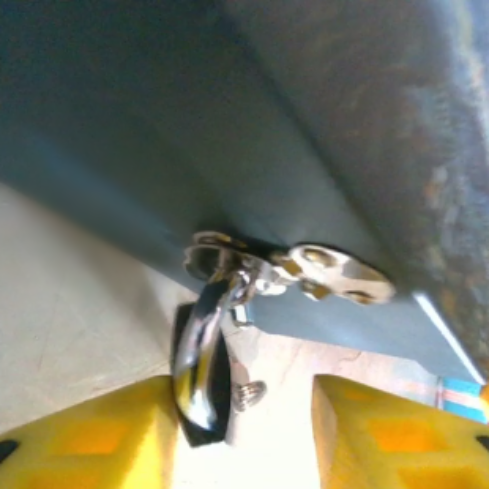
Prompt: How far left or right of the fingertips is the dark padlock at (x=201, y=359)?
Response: 0.3 inches to the left

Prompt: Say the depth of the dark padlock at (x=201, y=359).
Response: 3.0 inches

